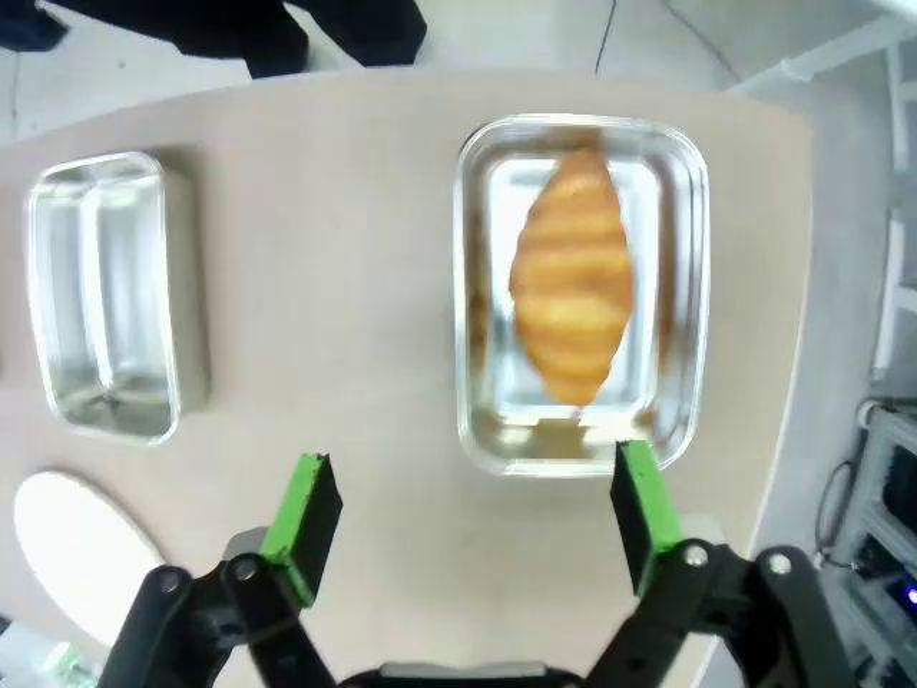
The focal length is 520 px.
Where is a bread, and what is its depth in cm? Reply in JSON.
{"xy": [572, 280], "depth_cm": 25.6}
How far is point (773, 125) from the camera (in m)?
0.27
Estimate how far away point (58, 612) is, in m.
0.44
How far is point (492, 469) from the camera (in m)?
0.28
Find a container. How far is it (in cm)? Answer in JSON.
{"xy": [687, 301], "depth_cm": 26.0}
